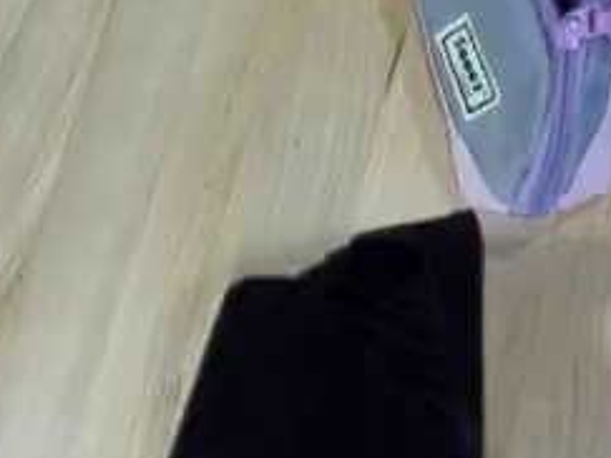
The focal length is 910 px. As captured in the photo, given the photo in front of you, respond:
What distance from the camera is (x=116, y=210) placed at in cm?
44.2

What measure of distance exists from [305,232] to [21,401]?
14.3cm

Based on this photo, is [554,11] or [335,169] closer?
[554,11]

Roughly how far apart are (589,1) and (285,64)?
157mm

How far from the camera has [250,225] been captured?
43.0 cm

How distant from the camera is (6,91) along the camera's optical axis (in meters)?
0.46

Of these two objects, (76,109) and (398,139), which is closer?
(398,139)

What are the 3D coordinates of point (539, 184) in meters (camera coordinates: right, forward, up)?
(0.094, 0.360, 0.017)

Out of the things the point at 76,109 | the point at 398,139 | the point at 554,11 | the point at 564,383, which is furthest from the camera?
the point at 76,109

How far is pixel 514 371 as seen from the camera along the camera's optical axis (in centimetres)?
40.1

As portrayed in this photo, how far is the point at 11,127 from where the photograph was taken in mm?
455

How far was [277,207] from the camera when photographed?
42.9 cm

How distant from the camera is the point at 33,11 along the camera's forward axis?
46.1cm

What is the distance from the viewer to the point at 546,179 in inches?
14.10

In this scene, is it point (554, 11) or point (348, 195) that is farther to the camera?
point (348, 195)

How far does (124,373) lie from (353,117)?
0.15m

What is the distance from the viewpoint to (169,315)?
1.413ft

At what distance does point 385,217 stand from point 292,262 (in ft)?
0.15

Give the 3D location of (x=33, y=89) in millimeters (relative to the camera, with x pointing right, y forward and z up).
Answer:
(-124, 456, 66)

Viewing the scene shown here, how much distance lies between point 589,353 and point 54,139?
264 mm

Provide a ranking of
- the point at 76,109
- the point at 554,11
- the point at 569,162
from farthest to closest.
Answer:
1. the point at 76,109
2. the point at 569,162
3. the point at 554,11

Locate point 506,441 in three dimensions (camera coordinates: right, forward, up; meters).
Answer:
(0.088, 0.397, -0.093)

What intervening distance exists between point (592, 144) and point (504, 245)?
62mm
